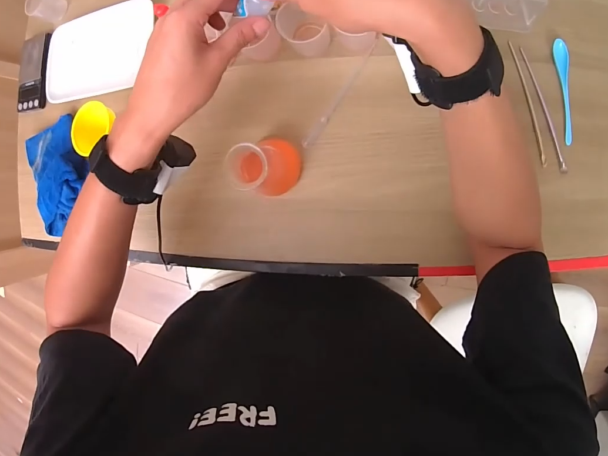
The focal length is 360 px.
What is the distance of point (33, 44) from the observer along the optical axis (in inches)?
16.64

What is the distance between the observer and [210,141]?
1.361 ft

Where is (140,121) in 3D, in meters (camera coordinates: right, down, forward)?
(-0.118, -0.077, 0.235)

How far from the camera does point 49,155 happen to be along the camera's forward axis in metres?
0.443

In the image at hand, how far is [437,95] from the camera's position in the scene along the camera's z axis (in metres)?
0.211

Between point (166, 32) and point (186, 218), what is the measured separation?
0.257 meters

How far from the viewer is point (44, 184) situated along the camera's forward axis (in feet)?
1.430

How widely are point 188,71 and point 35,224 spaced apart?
0.458 metres

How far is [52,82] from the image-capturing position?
42.6 centimetres

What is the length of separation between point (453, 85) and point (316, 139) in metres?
0.219

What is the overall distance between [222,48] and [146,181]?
0.124 meters

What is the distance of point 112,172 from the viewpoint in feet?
0.819

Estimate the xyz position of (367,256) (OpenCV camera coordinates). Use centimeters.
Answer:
(7.4, 3.4, 41.5)

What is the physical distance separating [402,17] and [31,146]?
565 mm

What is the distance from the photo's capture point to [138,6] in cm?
38.0

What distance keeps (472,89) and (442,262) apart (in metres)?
0.254

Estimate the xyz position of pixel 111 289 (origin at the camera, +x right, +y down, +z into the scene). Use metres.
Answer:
(-0.189, 0.066, 0.322)

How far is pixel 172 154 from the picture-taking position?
0.987ft
